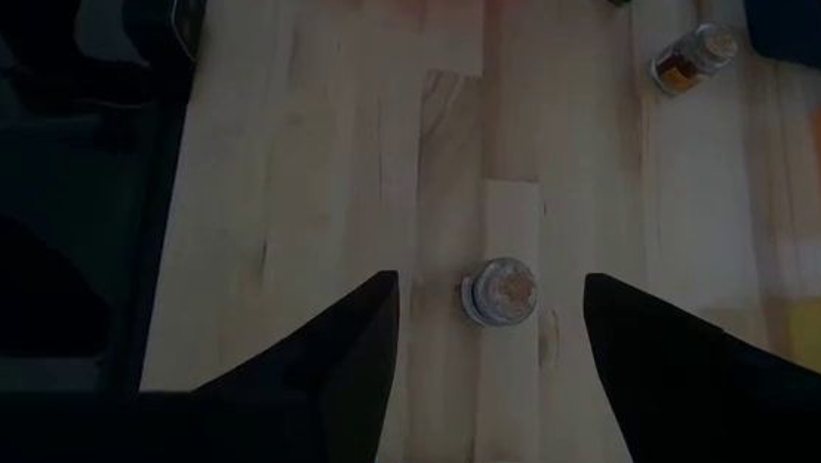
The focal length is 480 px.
Q: From where this photo was taken, how far away is the small jar at (694,58)? Measure in cm. Round it.
A: Approximately 37 centimeters.
Q: For a 8 centimeters opening, is the small jar at (694,58) narrow enough? True or false?
A: True.
